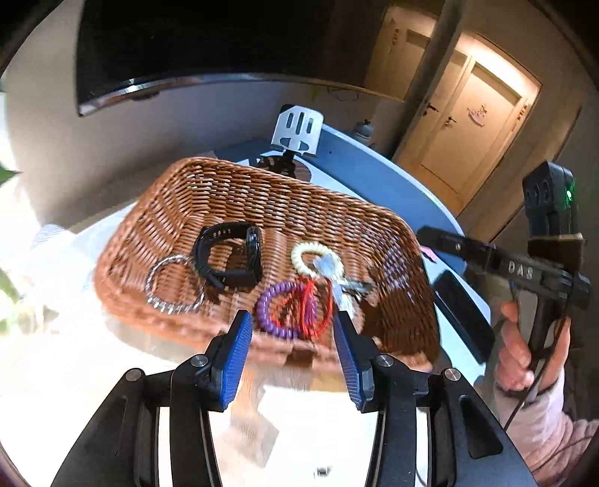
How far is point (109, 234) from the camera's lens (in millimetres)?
205

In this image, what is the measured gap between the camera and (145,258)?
0.589 ft

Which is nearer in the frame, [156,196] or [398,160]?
[156,196]

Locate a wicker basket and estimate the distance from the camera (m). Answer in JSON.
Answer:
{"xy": [210, 209], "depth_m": 0.261}

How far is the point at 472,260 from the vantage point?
5.56 inches

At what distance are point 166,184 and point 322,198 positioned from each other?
0.172 m

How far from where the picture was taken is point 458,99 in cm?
201.1

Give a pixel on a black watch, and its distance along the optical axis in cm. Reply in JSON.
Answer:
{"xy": [230, 258], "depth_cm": 22.4}

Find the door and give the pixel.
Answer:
[475,123]

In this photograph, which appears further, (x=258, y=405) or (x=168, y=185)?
(x=168, y=185)

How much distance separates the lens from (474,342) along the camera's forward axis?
0.835ft

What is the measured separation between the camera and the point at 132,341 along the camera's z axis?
16.0cm

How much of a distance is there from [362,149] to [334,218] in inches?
6.96

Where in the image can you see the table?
[56,375]

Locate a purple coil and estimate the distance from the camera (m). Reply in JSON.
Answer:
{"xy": [278, 308], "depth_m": 0.202}

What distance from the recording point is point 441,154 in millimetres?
2645

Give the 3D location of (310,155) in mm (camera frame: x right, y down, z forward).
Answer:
(24, -153, 327)

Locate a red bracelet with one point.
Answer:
[318,311]

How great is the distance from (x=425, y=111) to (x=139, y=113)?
1.567m

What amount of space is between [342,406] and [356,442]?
0.137 feet

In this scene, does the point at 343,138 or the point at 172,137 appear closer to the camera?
the point at 172,137

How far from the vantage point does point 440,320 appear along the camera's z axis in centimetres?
27.6

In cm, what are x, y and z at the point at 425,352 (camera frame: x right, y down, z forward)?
(11.5, 8.4, 16.6)
